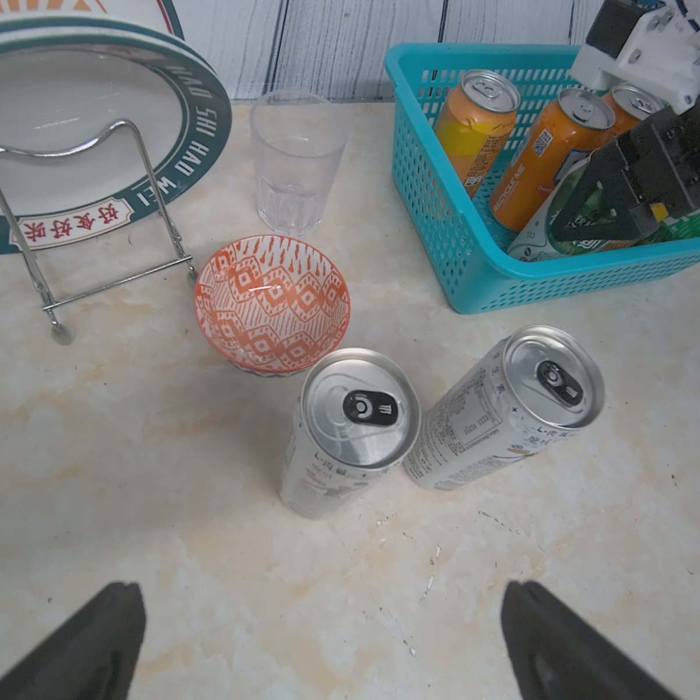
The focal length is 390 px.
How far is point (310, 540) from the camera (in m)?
0.276
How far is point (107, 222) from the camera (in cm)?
31.3
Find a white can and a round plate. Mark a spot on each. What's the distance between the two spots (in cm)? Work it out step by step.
White can: at (529, 397), depth ≈ 18.6 cm
Round plate: at (23, 83), depth ≈ 17.8 cm
Gap in the image plane ≈ 27.0 cm
Depth gap = 18.6 − 17.8 = 0.8 cm
Total distance = √(gap in the image plane² + depth gap²) = √(27.0² + 0.8²) = 27.0 cm
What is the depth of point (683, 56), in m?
0.255
